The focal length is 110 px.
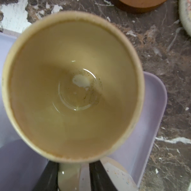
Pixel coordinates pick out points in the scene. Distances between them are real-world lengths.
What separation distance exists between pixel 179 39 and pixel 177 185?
209 millimetres

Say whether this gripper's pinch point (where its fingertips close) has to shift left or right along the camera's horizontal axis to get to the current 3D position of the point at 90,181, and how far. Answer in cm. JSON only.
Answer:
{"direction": "right", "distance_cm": 1.7}

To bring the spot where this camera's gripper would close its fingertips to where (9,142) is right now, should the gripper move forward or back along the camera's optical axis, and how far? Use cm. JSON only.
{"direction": "forward", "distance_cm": 4.8}

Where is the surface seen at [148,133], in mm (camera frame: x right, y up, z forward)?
(73, -51, 173)

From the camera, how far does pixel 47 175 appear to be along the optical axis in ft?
0.200

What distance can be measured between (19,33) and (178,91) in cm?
24.0

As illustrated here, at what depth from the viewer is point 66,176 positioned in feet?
0.237

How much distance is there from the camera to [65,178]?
7.2cm

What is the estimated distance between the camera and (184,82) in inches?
7.23

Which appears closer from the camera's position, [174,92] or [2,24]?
[2,24]

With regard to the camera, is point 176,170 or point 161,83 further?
point 176,170

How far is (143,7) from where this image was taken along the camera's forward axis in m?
0.149

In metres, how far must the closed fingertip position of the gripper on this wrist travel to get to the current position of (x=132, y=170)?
0.127

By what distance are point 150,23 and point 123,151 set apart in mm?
176

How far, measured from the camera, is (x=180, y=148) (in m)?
0.195

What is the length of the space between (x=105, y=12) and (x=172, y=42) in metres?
0.100

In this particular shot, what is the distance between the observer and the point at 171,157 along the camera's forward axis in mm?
195

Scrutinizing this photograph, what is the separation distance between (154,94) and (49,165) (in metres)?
0.157

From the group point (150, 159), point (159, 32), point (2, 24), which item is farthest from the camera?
point (150, 159)

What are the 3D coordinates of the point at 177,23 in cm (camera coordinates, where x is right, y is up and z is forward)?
(10.8, 9.2, 17.2)

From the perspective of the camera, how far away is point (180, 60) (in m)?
0.179

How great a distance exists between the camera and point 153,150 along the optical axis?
0.616 ft

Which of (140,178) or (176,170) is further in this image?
(176,170)

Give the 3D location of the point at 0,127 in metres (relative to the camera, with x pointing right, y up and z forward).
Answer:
(-0.142, -0.045, 0.136)

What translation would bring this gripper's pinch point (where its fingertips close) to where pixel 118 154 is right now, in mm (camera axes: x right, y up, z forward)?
(54, -33, 82)

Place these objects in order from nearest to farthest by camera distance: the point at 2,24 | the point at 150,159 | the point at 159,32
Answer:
the point at 2,24, the point at 159,32, the point at 150,159

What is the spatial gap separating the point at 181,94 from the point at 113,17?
143 mm
